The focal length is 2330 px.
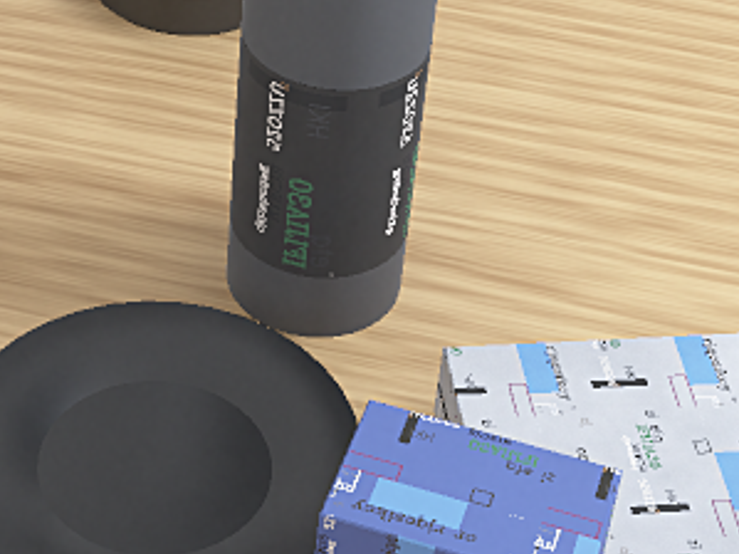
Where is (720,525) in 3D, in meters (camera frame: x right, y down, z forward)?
(0.151, 0.107, 1.016)

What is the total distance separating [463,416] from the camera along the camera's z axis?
1050 mm

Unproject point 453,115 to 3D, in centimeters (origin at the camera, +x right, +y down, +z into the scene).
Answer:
(4.6, -8.9, 127.6)

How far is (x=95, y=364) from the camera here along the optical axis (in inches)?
43.38

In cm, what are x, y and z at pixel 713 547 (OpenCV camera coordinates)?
(14.7, 11.5, 100.6)

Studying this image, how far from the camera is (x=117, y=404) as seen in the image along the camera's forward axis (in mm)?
1092

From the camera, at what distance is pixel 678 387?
1.075 meters

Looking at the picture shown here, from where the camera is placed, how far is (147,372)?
110.6cm

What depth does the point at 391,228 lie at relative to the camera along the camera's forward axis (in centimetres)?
111.3

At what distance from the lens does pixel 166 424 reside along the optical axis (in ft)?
3.560

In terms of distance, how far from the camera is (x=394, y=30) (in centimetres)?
102.1

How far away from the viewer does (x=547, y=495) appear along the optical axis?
0.851 metres
